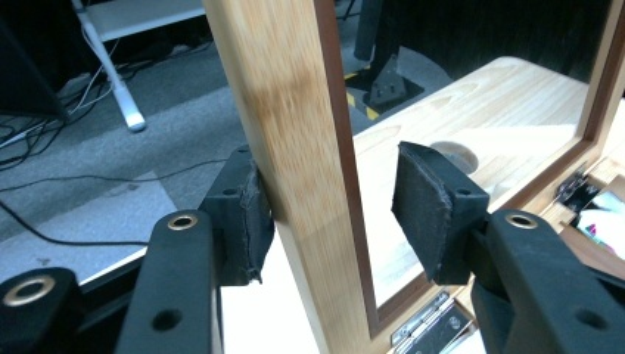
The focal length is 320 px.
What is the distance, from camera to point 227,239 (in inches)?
3.16

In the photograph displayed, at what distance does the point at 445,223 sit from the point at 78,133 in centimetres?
168.2

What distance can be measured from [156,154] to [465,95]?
1.21 metres

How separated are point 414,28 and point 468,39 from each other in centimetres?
23.3

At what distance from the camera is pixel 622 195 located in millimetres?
205

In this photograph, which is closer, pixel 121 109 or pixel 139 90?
pixel 121 109

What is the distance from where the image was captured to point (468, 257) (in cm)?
7.9

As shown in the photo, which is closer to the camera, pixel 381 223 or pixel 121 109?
pixel 381 223

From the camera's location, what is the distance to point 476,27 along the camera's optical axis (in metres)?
1.11

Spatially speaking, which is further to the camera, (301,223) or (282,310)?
(282,310)

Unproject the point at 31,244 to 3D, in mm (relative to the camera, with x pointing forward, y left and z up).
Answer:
(1003, 887, -211)

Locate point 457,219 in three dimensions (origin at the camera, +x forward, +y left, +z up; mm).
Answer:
(76, -34, -10)

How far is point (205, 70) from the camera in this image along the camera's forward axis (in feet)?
5.67

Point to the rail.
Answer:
(295, 111)

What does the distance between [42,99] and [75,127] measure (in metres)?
0.23

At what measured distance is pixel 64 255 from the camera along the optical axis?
97.6 cm

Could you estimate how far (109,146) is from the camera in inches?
51.93

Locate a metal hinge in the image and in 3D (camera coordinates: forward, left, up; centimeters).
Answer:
(431, 325), at (14.0, -5.2, -6.5)

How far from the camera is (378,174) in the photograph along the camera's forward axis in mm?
307
